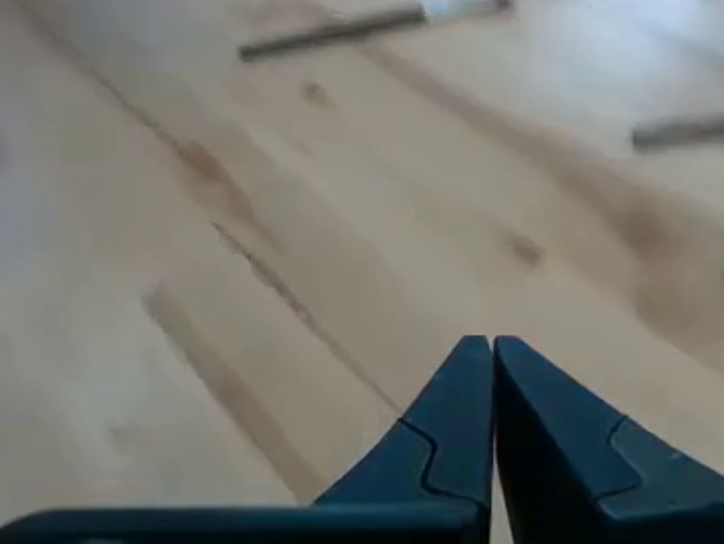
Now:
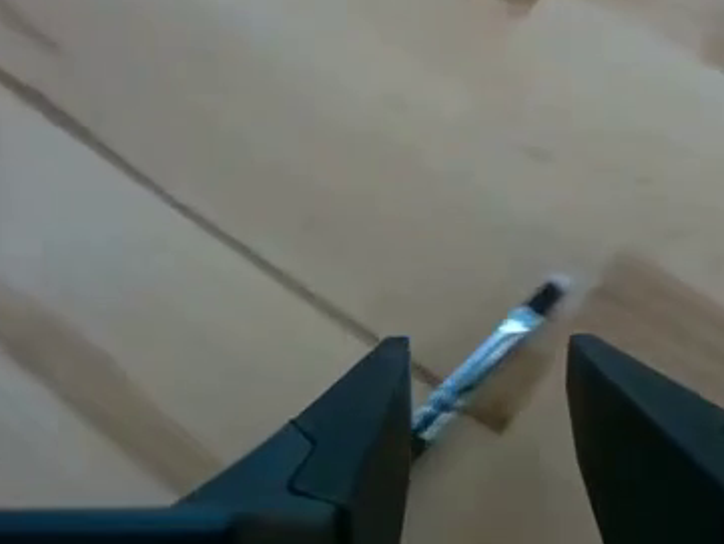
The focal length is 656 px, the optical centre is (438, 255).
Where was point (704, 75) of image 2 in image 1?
[627, 319]
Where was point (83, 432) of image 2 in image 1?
[251, 451]
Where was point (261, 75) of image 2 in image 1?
[386, 279]
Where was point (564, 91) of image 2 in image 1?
[548, 315]
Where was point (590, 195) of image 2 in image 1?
hidden
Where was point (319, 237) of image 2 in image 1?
[400, 370]
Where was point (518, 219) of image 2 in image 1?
hidden
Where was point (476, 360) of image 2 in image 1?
hidden
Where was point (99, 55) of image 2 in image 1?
[301, 253]
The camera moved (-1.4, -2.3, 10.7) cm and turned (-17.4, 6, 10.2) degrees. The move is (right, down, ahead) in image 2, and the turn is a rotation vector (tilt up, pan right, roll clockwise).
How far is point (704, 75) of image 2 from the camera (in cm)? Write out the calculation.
Match in image 1: (627, 319)
Lens distortion: small
Without the rotation = (627, 319) rotated by (17.4, -6, -10.2) degrees = (548, 91)
Parallax in x = 548 - 704 = -156 px
Pixels from centre = 548 - 438 = 110 px
Depth = (focal length · move right - pixels from centre · move ahead) / parallax = (656 · (-1.4) - 110 · 10.7) / (-156) = (-918.4 - 1177) / (-156) = -2095.4 / (-156) = 13.4 cm
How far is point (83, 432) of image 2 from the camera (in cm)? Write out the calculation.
Match in image 1: (251, 451)
Lens distortion: small
Without the rotation = (251, 451) rotated by (17.4, -6, -10.2) degrees = (206, 285)
Parallax in y = 285 - 432 = -147 px
Pixels from centre = 285 - 255 = 30 px
Depth = (focal length · move down - pixels from centre · move ahead) / parallax = (656 · (-2.3) - 30 · 10.7) / (-147) = (-1508.8 - 321) / (-147) = -1829.8 / (-147) = 12.4 cm
